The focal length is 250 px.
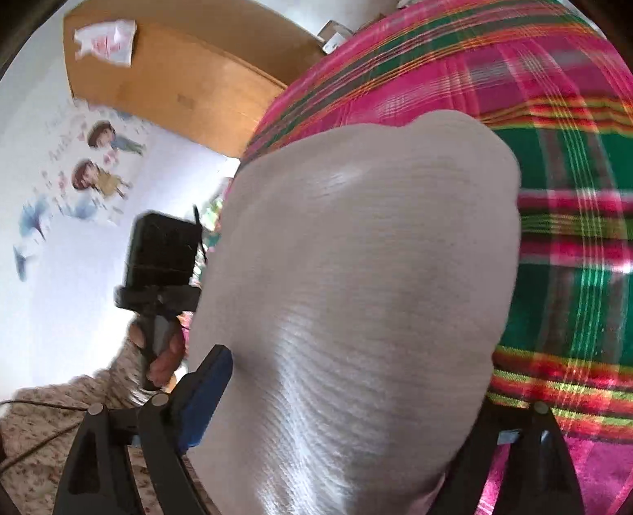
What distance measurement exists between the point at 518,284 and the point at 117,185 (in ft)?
5.72

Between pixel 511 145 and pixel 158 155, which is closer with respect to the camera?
pixel 511 145

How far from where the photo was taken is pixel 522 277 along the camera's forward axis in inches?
3.82

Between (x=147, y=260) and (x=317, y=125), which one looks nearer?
(x=147, y=260)

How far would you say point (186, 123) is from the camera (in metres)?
1.23

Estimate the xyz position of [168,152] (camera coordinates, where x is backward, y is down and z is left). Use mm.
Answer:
(-1334, -701, 954)

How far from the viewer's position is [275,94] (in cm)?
97.1

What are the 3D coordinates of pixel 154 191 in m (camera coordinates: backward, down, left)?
(-1.305, -0.434, 1.003)

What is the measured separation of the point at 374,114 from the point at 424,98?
0.07 meters

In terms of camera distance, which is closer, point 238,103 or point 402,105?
point 402,105

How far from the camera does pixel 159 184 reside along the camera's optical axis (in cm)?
132.1

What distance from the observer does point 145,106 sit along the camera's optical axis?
1043 millimetres

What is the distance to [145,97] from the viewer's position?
95.6 cm

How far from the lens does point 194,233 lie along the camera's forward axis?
0.26 meters

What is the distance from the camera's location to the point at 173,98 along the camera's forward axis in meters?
0.99

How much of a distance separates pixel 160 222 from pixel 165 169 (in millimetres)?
1474

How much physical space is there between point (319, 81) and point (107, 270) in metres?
1.50
